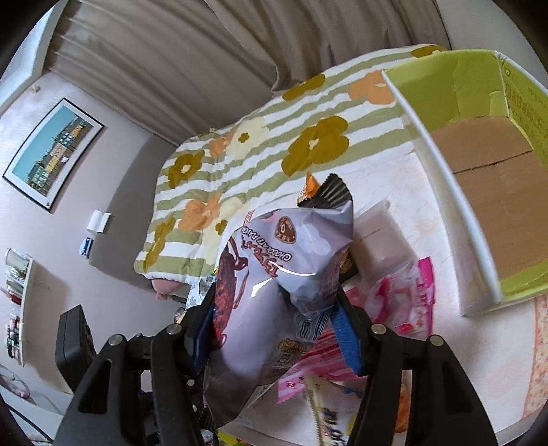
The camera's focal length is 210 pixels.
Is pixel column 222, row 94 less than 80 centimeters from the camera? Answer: No.
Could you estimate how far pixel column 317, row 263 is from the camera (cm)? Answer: It's roughly 7.9 centimeters from the lens.
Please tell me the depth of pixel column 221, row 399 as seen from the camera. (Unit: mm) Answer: 80 millimeters.
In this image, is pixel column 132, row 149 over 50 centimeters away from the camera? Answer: Yes.
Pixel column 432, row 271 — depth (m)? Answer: 0.187 meters or so.
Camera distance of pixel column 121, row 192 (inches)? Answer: About 43.0 inches.
